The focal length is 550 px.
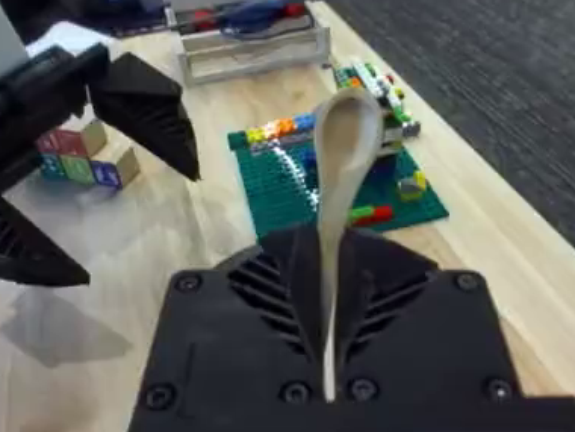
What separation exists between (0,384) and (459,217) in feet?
1.17

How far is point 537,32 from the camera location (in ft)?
8.25

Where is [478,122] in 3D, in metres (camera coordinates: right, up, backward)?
(0.719, 0.353, -2.029)

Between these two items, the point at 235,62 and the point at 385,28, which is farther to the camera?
the point at 385,28

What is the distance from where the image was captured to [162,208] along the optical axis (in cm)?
49.7

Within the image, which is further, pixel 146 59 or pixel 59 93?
pixel 146 59

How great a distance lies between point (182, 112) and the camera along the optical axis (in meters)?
0.39

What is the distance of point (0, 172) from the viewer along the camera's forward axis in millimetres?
375

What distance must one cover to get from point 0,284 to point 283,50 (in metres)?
0.40

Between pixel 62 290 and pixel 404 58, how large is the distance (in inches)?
88.74

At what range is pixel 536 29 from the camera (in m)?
2.54

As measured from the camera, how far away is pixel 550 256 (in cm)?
41.4

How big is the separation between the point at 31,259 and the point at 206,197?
0.640 ft

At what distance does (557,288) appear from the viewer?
15.44 inches

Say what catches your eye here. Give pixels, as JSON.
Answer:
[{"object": "wooden spoon", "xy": [339, 181]}]

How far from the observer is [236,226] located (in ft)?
1.55

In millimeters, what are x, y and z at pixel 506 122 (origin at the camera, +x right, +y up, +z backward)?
(818, 352, -2013)

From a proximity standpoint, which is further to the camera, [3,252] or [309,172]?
[309,172]
